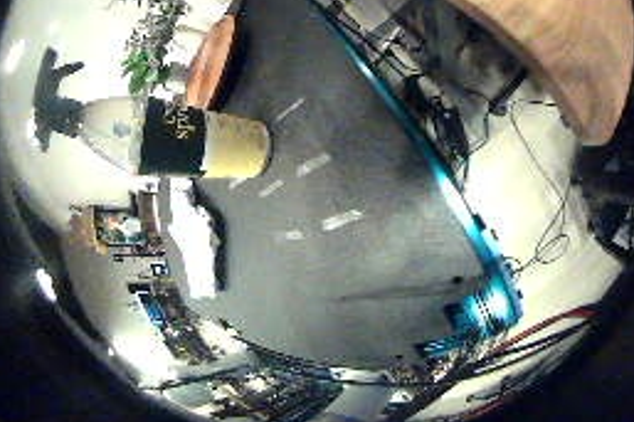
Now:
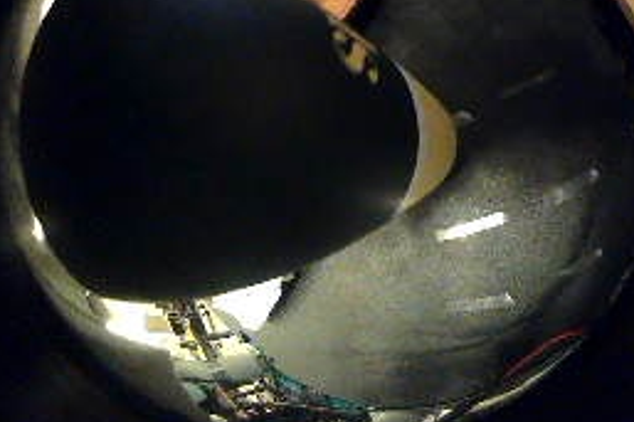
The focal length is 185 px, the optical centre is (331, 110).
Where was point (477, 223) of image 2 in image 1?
[272, 184]
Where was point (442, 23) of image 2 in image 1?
[262, 78]
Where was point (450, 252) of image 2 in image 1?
[266, 202]
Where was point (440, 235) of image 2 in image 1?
[261, 193]
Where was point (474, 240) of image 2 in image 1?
[273, 194]
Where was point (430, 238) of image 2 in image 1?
[258, 195]
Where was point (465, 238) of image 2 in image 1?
[269, 193]
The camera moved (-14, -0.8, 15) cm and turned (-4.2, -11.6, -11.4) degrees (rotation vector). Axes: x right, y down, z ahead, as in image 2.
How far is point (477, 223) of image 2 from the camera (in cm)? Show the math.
Same point in image 1: (272, 184)
Lens distortion: too large to triangulate
Depth ≈ 8.8 cm
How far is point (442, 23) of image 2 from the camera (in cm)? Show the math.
Same point in image 1: (262, 78)
Lens distortion: too large to triangulate
Depth ≈ 14.4 cm
